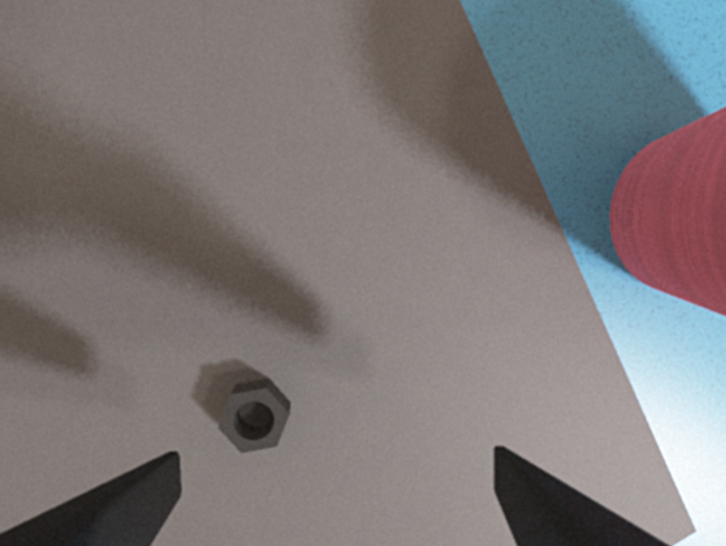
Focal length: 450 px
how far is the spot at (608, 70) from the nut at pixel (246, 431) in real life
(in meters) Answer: About 0.170 meters.
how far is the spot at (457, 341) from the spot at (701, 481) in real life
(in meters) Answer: About 0.115 meters.
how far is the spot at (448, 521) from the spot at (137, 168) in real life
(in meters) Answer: About 0.159 meters.
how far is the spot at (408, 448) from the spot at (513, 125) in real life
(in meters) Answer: About 0.116 meters.
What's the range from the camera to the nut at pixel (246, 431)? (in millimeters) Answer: That's 145 millimeters.
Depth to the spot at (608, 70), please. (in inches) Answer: That's 6.1 inches.
